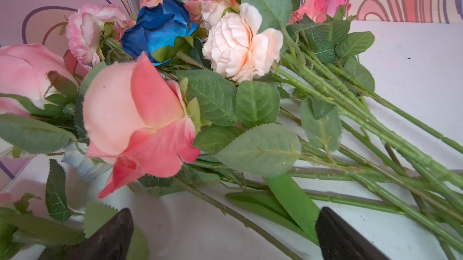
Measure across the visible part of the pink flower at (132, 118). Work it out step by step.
Actual span ≈ 6.6 cm
Endpoints: (115, 63), (150, 174)
Span in pixels = √((150 - 115)² + (174 - 63)²) = 116 px
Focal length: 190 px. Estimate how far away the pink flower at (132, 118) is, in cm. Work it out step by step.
Depth = focal length × actual span / span in pixels = 190 × 6.6 / 116 = 10.8 cm
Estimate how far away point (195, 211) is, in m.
0.161
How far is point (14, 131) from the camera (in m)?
0.130
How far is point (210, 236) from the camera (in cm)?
15.0
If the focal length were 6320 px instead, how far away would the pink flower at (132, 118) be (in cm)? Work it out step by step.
Depth = focal length × actual span / span in pixels = 6320 × 6.6 / 116 = 359.6 cm
